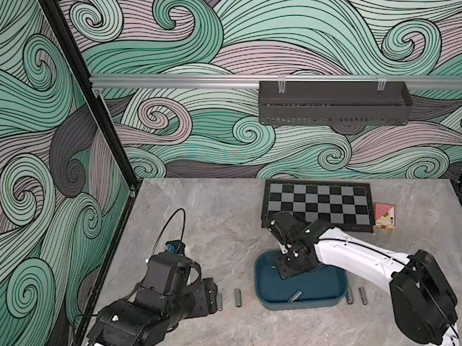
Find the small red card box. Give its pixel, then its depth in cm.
(384, 213), 111.9 cm
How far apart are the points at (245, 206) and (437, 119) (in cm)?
67.2
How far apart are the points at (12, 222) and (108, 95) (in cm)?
47.3
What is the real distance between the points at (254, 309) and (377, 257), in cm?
45.3
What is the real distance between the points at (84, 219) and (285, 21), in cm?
76.3
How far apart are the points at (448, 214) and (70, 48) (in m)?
1.197
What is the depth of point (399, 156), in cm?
119.9
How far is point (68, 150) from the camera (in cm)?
91.5
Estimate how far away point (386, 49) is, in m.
0.920
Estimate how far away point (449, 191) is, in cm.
121.8
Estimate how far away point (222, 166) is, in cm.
124.0
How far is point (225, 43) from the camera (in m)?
0.912
